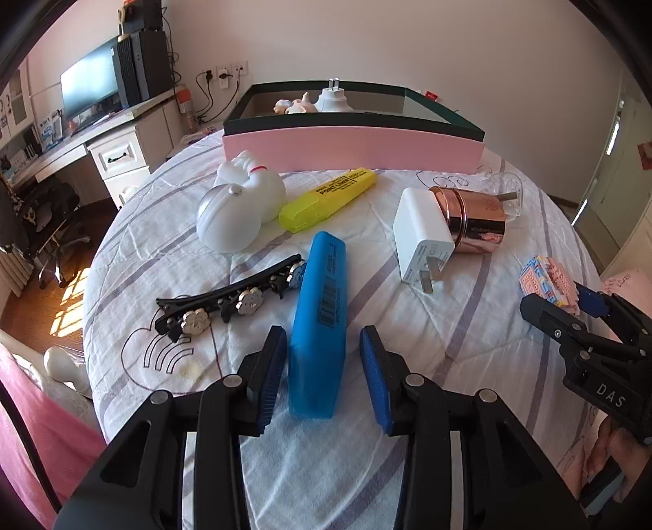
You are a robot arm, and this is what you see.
Looking at pixel column 116, row 169 and pixel column 412, row 111, the one further back is pixel column 116, row 169.
Pixel column 345, row 274 is at a depth of 136 mm.
The picture puts pixel column 158, row 277 at a depth of 141 mm.
From where the picture was taken, pixel column 290, row 118 is about 192 mm away.
